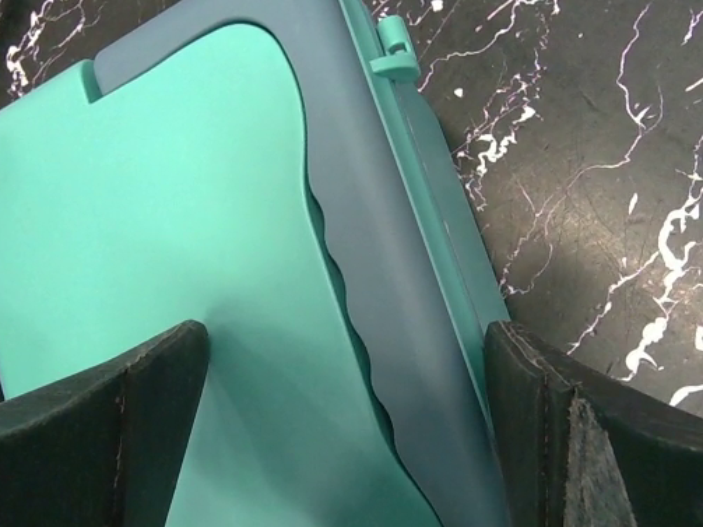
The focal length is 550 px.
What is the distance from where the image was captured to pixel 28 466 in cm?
6.9

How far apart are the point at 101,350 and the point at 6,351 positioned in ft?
0.130

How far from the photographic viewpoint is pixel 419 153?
15.5 cm

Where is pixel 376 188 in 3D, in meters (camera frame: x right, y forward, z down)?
(0.006, 0.138, -0.019)

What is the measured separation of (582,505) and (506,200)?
210 mm

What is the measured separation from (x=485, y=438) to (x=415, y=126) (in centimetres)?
8.9

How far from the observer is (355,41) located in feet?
0.476

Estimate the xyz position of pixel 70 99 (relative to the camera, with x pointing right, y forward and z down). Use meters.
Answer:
(-0.086, 0.171, -0.050)

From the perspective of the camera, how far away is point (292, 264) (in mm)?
145

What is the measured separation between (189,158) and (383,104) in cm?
5.6

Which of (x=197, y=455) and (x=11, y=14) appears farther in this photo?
(x=11, y=14)

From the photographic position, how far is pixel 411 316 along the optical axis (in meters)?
0.134

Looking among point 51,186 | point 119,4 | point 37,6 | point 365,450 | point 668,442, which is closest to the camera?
point 668,442

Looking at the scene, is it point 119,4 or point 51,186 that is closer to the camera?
point 51,186

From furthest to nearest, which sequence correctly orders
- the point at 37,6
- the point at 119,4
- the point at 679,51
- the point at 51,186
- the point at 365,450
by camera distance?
the point at 37,6, the point at 119,4, the point at 679,51, the point at 51,186, the point at 365,450

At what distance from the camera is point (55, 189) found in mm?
173

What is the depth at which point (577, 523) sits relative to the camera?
8.2 centimetres

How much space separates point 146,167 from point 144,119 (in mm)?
14

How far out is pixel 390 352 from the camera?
136mm

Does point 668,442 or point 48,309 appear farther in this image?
point 48,309

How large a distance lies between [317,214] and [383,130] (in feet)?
0.090

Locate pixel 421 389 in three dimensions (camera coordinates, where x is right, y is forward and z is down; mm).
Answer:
(17, 134, 31)

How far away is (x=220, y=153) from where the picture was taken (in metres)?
0.152
